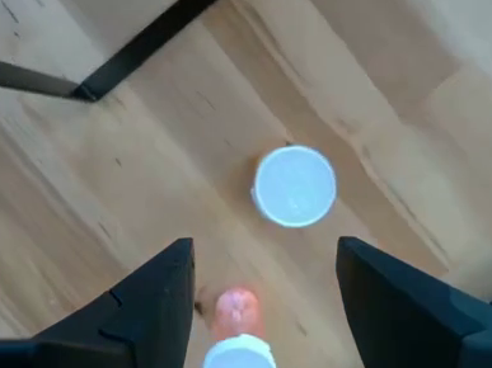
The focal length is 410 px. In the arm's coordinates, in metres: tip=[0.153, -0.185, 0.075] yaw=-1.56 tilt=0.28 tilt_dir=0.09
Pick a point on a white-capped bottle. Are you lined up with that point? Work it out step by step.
White-capped bottle: at (295, 188)
Going straight down, the gripper lands at: (258, 207)
Error right in the picture ≈ 0.009 m
Error up in the picture ≈ 0.015 m
Picture right, in the arm's axes = (cos(yaw), sin(yaw)) = (cos(-1.56), sin(-1.56)) = (0.011, -1.000)
Picture up, in the arm's axes = (-sin(yaw), cos(yaw)) = (1.000, 0.011)
Move = error right × picture right + error up × picture up = 0.009 × (0.011, -1.000) + 0.015 × (1.000, 0.011) = (0.015, -0.009) m
Target = tip + move = (0.153, -0.185) + (0.015, -0.009) = (0.168, -0.194) m
Distance to move = √(0.015² + (-0.009)²) = 0.017 m
Lined up (within 0.02 m)? 0.017 < 0.02, so yes
